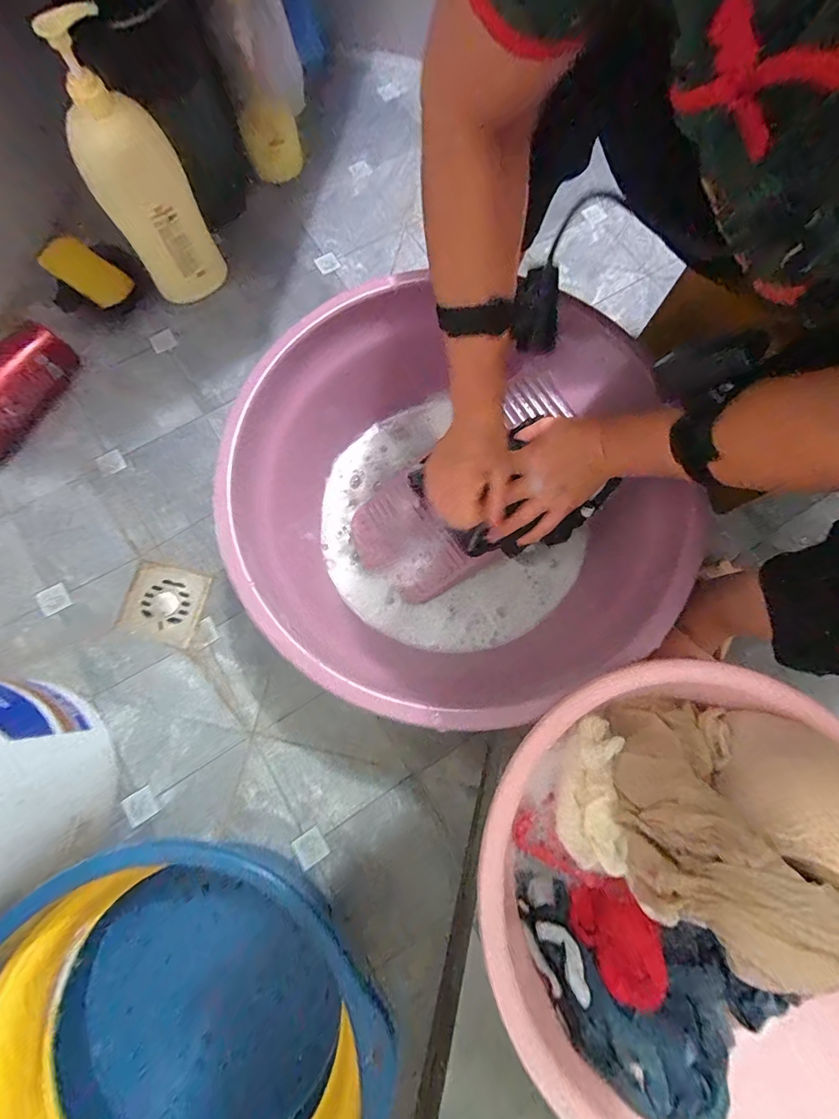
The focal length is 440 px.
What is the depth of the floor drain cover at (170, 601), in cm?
57.5
